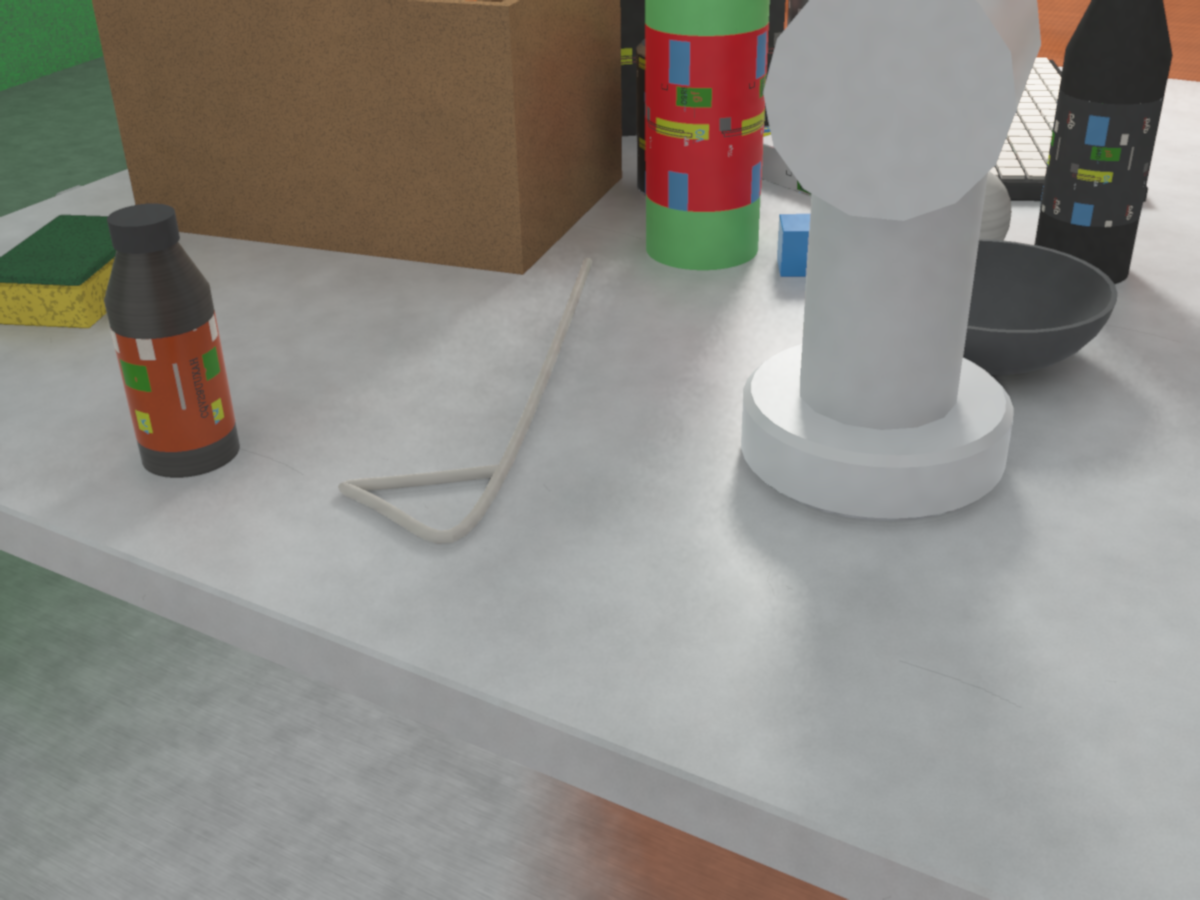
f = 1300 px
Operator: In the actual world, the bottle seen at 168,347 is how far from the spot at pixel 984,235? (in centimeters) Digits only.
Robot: 49.1
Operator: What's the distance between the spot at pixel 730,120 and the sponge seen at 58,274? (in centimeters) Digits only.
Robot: 41.7
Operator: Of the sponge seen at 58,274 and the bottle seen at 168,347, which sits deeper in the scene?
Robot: sponge
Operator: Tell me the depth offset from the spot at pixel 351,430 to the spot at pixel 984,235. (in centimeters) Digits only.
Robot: 13.0
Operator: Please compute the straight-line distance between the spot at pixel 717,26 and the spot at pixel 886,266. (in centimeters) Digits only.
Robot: 27.9
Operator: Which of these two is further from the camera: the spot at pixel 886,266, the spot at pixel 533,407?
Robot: spot at pixel 533,407
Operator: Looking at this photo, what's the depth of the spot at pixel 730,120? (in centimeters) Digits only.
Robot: 80.2
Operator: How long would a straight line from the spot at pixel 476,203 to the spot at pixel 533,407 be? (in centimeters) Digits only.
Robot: 20.8
